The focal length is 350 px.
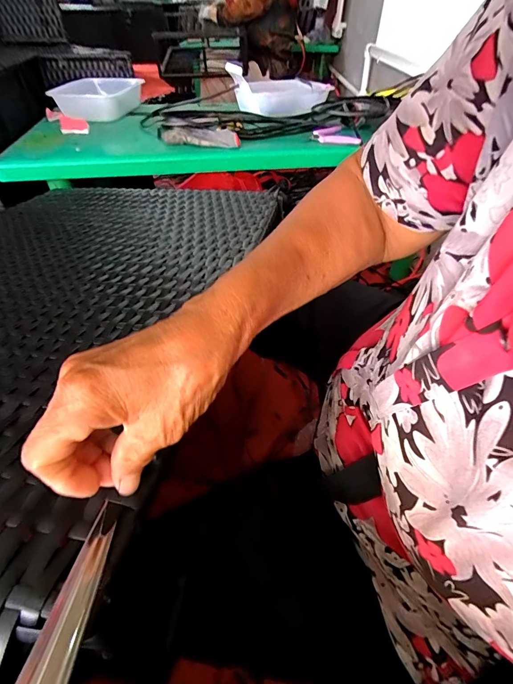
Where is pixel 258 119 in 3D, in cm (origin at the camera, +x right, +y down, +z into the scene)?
(0.6, -62.4, 99.1)

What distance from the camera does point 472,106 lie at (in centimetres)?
19.8

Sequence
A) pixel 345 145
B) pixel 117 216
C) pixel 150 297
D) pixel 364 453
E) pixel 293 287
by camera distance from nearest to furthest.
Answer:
1. pixel 293 287
2. pixel 364 453
3. pixel 150 297
4. pixel 117 216
5. pixel 345 145

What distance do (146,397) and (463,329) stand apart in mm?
162

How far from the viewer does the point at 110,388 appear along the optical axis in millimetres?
162

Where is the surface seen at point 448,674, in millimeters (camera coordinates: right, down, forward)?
(147, 255, 271)

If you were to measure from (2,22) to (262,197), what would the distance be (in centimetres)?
121.3

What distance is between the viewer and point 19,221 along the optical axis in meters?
0.588

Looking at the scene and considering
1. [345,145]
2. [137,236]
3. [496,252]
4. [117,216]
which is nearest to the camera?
[496,252]

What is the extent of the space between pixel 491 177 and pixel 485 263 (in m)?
0.047

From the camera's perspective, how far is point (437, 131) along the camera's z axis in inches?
8.59

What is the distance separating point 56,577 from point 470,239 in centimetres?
27.8

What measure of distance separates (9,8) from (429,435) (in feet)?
5.241

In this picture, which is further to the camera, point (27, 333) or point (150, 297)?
point (150, 297)

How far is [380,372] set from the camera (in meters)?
0.278

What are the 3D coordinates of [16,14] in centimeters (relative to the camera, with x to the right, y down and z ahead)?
(-74.5, -101.7, 109.5)

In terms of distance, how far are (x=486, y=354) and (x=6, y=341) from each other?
0.378 m

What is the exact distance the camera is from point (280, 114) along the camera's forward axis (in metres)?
1.022

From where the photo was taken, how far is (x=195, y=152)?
815mm

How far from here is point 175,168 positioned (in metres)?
0.830

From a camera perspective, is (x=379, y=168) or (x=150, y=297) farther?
(x=150, y=297)

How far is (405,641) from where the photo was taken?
0.916 feet

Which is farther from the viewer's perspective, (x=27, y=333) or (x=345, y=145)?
(x=345, y=145)
